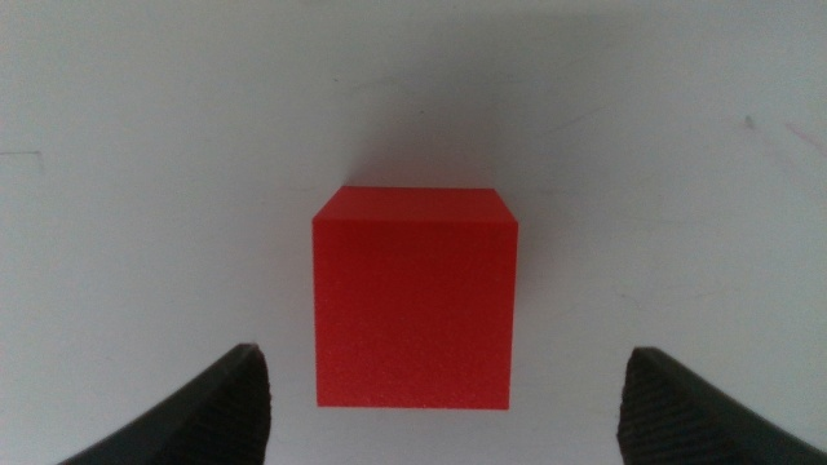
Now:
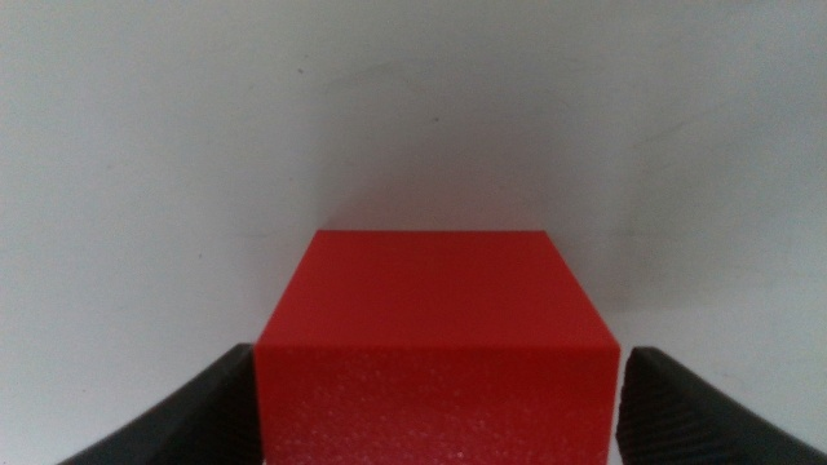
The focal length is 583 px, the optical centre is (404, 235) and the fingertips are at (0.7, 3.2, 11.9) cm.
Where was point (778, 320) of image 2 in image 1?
[658, 256]
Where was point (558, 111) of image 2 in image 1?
[500, 108]
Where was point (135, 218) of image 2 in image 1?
[221, 177]
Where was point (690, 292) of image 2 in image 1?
[595, 234]
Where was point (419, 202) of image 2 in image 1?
[411, 168]
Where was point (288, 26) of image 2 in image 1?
[329, 51]
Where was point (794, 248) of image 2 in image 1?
[663, 203]
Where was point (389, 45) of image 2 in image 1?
[392, 64]
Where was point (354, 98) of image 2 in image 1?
[369, 98]
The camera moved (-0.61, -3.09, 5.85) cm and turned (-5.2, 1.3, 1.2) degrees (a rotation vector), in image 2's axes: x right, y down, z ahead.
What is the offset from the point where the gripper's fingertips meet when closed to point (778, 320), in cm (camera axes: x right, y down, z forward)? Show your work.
Same point in image 1: (658, 256)
Lens distortion: small
Corrected for the turn = (658, 256) rotated by (5.2, -1.3, -1.2) degrees = (643, 198)
Disparity in x = 643 − 778 = -135 px
Pixels from centre = 643 − 404 = 239 px
Depth = (focal length × move right − pixels from centre × move ahead) / disparity = (583 × (-0.61) − 239 × 5.85) / (-135) = (-355.63 − 1398.15) / (-135) = -1753.78 / (-135) = 13.0 cm
Right of the camera = (x − centre x) × depth / focal length = (778 − 404) × 13.0 / 583 = 8.3 cm
Down from the camera = (y − centre y) × depth / focal length = (320 − 235) × 13.0 / 583 = 1.9 cm
Offset = (right, down, depth) − fingertips = (8.3, 1.9, 13.0) − (0.7, 3.2, 11.9) = (7.6, -1.3, 1.1) cm
Between the fingers? no
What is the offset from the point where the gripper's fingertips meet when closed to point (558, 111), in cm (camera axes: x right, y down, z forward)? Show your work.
Same point in image 1: (500, 108)
Lens distortion: small
Corrected for the turn = (500, 108) rotated by (5.2, -1.3, -1.2) degrees = (485, 50)
Disparity in x = 485 − 558 = -73 px
Pixels from centre = 485 − 404 = 81 px
Depth = (focal length × move right − pixels from centre × move ahead) / disparity = (583 × (-0.61) − 81 × 5.85) / (-73) = (-355.63 − 473.85) / (-73) = -829.48 / (-73) = 11.4 cm
Right of the camera = (x − centre x) × depth / focal length = (558 − 404) × 11.4 / 583 = 3.0 cm
Down from the camera = (y − centre y) × depth / focal length = (111 − 235) × 11.4 / 583 = -2.4 cm
Offset = (right, down, depth) − fingertips = (3.0, -2.4, 11.4) − (0.7, 3.2, 11.9) = (2.3, -5.6, -0.5) cm
Between the fingers? no
